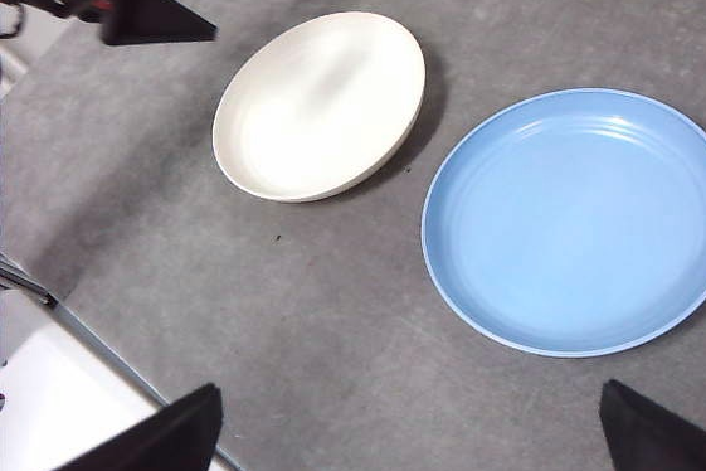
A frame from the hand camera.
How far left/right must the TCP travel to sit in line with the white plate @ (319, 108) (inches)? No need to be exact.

3 in left.

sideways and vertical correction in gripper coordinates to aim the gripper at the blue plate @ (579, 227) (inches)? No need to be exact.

5 in right; 2 in down.

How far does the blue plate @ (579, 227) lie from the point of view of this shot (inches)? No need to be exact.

15 in.

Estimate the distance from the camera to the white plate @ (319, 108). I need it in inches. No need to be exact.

20 in.

